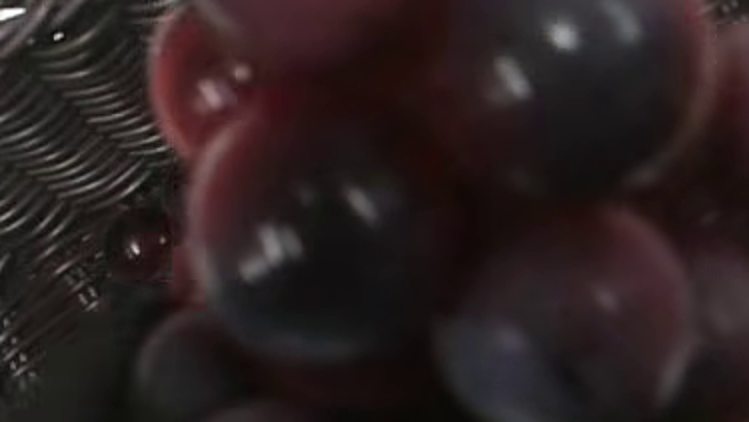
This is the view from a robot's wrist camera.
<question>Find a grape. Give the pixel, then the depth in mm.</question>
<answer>(462,161), 86 millimeters</answer>
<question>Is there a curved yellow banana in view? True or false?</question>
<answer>false</answer>
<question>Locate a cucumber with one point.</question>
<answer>I can't find the cucumber in this picture.</answer>
